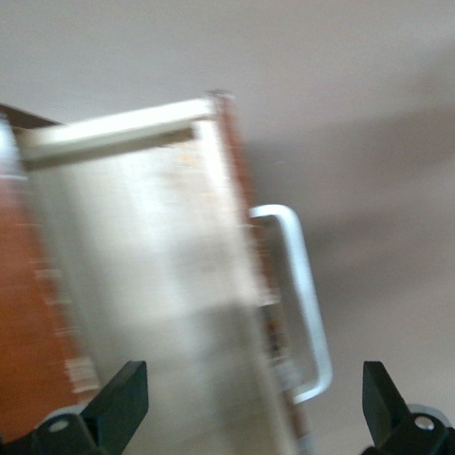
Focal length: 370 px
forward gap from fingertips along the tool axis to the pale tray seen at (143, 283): 0.132 m
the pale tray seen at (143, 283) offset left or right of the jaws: left: 0.099 m
